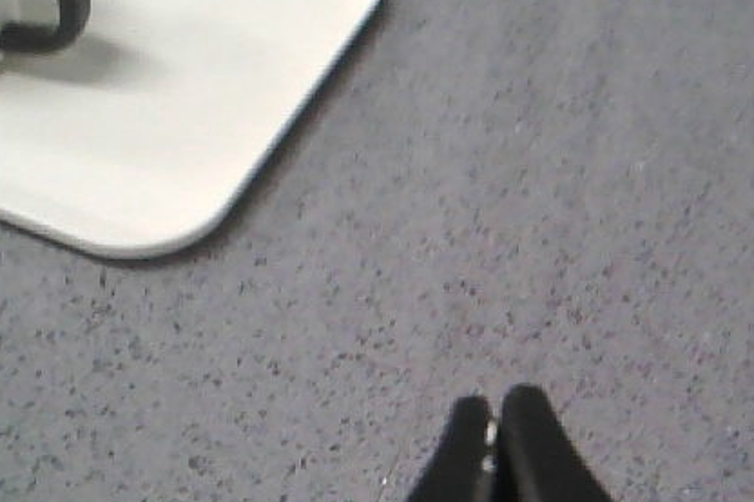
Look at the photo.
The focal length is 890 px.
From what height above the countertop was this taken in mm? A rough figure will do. 260
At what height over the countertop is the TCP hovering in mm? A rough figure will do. 156
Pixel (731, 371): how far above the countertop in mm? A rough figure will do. 0
